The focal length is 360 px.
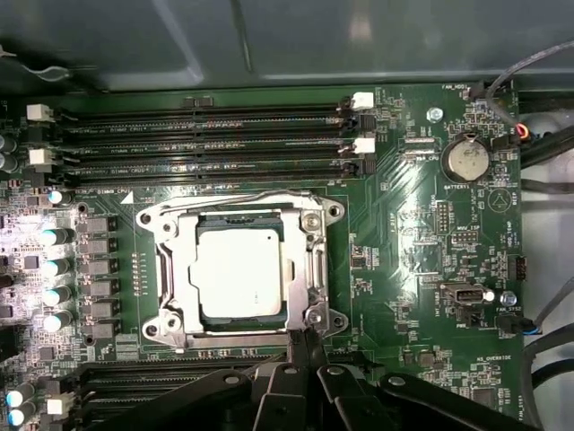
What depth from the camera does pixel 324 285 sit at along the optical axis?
0.569 feet

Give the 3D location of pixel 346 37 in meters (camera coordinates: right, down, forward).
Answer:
(0.023, -0.070, 0.134)

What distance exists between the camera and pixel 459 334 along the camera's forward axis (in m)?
0.181

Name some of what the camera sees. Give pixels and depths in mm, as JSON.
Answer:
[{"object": "cpu cover", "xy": [178, 270], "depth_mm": 171}, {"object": "green motherboard", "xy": [413, 260], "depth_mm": 179}]

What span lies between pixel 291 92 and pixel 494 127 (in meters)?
0.104

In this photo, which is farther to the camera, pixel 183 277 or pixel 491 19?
pixel 183 277

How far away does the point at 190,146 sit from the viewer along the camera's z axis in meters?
0.175

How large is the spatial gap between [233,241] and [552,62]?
0.169 meters

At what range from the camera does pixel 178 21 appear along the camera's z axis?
120mm

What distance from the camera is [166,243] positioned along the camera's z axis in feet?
0.570

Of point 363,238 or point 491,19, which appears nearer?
point 491,19

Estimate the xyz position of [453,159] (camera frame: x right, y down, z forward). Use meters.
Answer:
(0.082, -0.031, 0.173)

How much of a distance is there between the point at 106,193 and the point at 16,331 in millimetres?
83

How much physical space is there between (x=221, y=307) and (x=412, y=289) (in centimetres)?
9.6

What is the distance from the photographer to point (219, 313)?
17.1 cm

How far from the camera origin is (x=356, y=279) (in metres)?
0.179

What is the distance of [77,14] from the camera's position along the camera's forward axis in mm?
118
